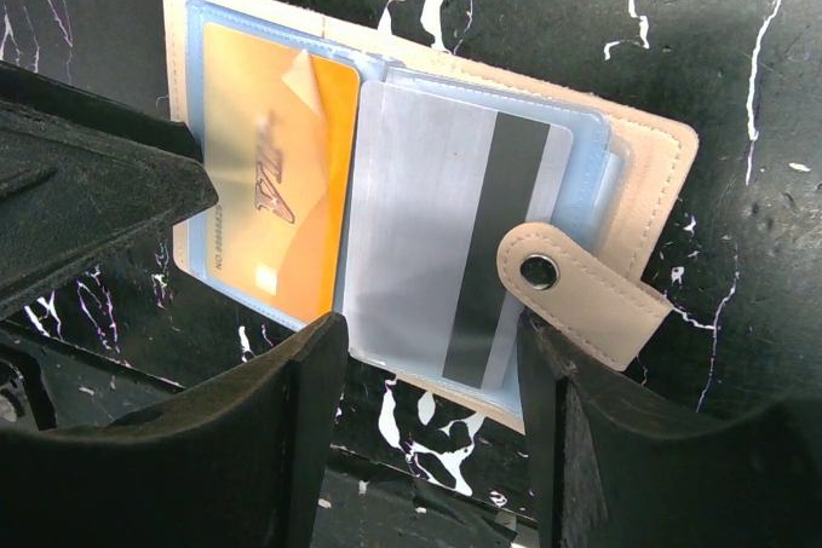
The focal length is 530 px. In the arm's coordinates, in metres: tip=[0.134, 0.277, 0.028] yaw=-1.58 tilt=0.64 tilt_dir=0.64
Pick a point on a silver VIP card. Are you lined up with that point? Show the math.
Silver VIP card: at (457, 163)
Spot straight below the gripper: (440, 313)
Offset right in the picture ≈ 0.007 m
Offset up in the picture ≈ 0.045 m
Picture right, in the arm's axes = (cos(yaw), sin(yaw)) = (cos(-1.58), sin(-1.58)) = (-0.009, -1.000)
Picture up, in the arm's axes = (-sin(yaw), cos(yaw)) = (1.000, -0.009)
Move = offset right × picture right + offset up × picture up = 0.007 × (-0.009, -1.000) + 0.045 × (1.000, -0.009) = (0.045, -0.007) m
New position = tip + move = (0.134, 0.277) + (0.045, -0.007) = (0.179, 0.270) m
Distance to move = √(0.045² + (-0.007)²) = 0.046 m
Lined up (within 0.02 m)? 0.046 ≥ 0.02, so no
